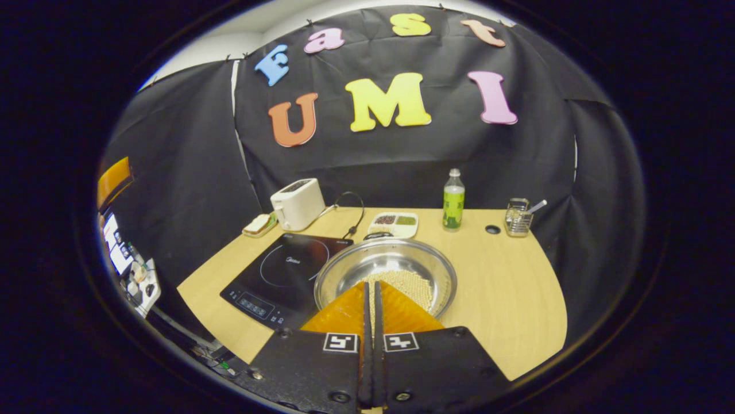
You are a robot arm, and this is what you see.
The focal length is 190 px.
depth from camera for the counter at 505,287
approx. 29.9 centimetres
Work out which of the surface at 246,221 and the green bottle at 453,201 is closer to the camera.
the green bottle at 453,201
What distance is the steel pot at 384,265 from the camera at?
approx. 42.1 centimetres
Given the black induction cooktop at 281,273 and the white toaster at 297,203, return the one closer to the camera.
the black induction cooktop
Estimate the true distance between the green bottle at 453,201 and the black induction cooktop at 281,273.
approx. 50.6 centimetres
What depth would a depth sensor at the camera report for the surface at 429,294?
approx. 34.6 centimetres
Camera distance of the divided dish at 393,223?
approx. 62.2 centimetres
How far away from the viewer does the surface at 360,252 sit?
approx. 42.1 centimetres
